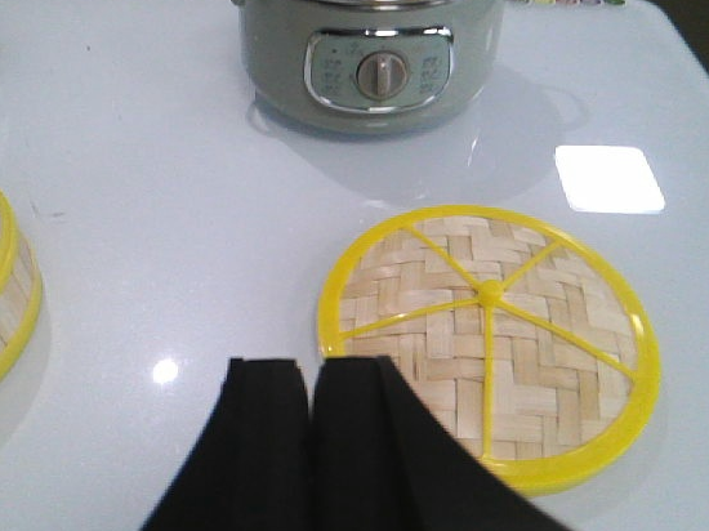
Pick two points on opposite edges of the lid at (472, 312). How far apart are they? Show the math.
Physical size ≈ 21.5 cm
Opposite edges: (363, 236), (640, 430)
Apparent size = √((640 − 363)² + (430 − 236)²) = 338 px
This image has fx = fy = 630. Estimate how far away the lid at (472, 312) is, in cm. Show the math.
Depth = focal length × physical size ÷ apparent size = 630 × 21.5 ÷ 338 = 40.1 cm
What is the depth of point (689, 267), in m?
0.481
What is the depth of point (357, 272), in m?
0.451
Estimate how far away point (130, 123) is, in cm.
61.2
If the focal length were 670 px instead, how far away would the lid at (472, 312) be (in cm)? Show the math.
Depth = focal length × physical size ÷ apparent size = 670 × 21.5 ÷ 338 = 42.6 cm
